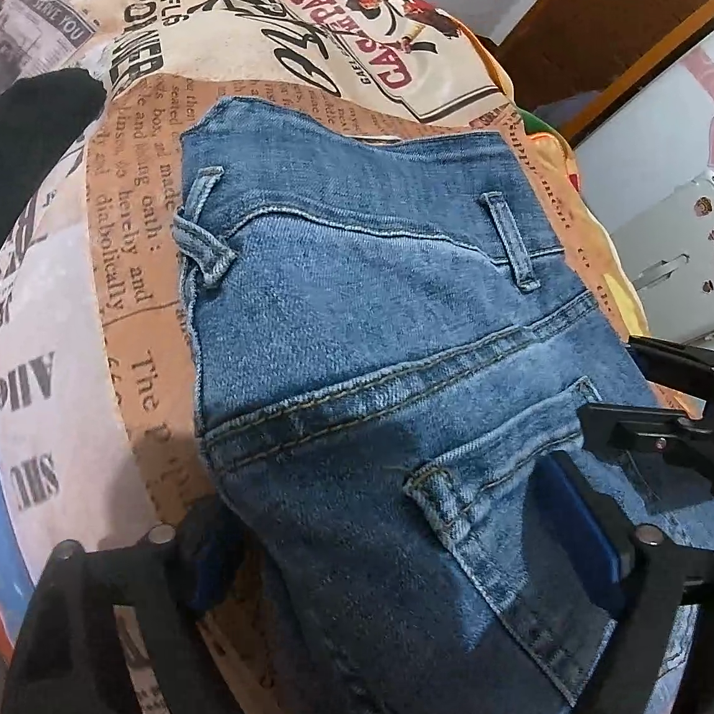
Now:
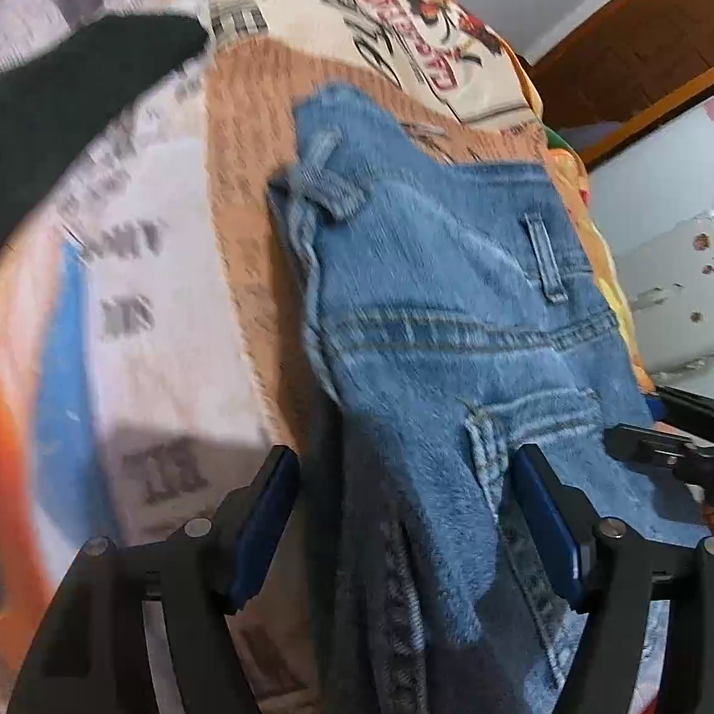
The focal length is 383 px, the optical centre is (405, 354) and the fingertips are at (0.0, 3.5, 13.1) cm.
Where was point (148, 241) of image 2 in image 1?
[38, 381]
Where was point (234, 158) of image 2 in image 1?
[122, 241]
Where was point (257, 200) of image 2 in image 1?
[152, 293]
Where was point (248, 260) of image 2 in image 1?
[142, 383]
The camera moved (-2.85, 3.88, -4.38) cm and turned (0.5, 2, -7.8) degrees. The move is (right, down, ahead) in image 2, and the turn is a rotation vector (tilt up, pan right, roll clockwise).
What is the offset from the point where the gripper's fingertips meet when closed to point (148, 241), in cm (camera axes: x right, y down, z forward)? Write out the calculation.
In image 1: (38, 381)
Lens distortion: too large to triangulate
Depth by eye ≈ 13.0 cm
Right of the camera ≈ -10.9 cm
Down from the camera ≈ -4.8 cm
Offset = (right, down, depth) − fingertips = (-10.9, -4.8, 13.0) − (0.0, 3.5, 13.1) = (-10.9, -8.3, -0.1) cm
Would the fingertips close on that exact spot? no
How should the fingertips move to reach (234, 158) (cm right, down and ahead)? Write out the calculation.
In image 1: (122, 241)
Lens distortion: too large to triangulate
Depth by eye ≈ 16.5 cm
Right of the camera ≈ -8.8 cm
Down from the camera ≈ -10.2 cm
Offset = (right, down, depth) − fingertips = (-8.8, -10.2, 16.5) − (0.0, 3.5, 13.1) = (-8.8, -13.7, 3.4) cm
Would the fingertips close on that exact spot? no
